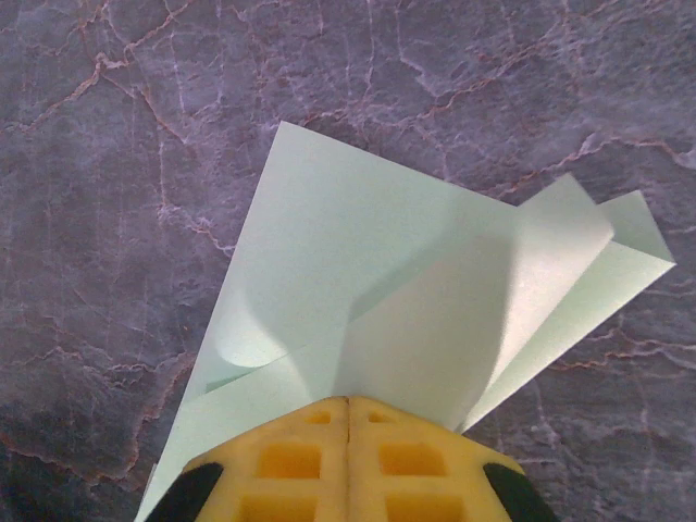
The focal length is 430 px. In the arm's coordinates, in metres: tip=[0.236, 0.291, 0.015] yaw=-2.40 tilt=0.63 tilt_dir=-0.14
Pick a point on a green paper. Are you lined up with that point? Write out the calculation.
Green paper: pixel (413, 272)
Where the gripper would land if lowered vertically: (355, 416)
Gap right in the image ≈ 0.014 m
Gap up in the image ≈ 0.031 m
Image right, in the arm's axes = (cos(yaw), sin(yaw)) = (cos(-2.40), sin(-2.40)) = (-0.737, -0.675)
Image up, in the arm's axes = (-sin(yaw), cos(yaw)) = (0.675, -0.737)
Move = gap right * image right + gap up * image up = 0.014 * (-0.737, -0.675) + 0.031 * (0.675, -0.737) = (0.011, -0.032) m
New position = tip + move = (0.236, 0.291) + (0.011, -0.032) = (0.247, 0.259) m
Distance to move = sqrt(0.011^2 + (-0.032)^2) = 0.034 m
Lined up (within 0.02 m)? 0.034 >= 0.02, so no
